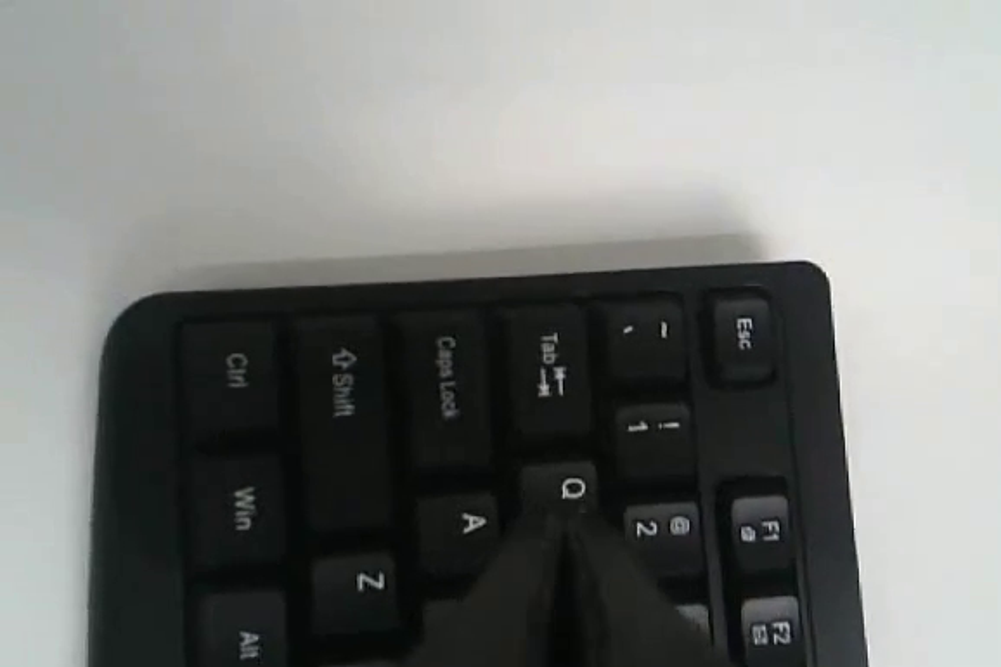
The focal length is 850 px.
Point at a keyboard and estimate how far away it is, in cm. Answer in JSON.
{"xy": [321, 458], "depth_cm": 15.4}
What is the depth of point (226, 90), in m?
0.174
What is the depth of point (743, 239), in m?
0.186
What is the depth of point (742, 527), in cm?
16.0
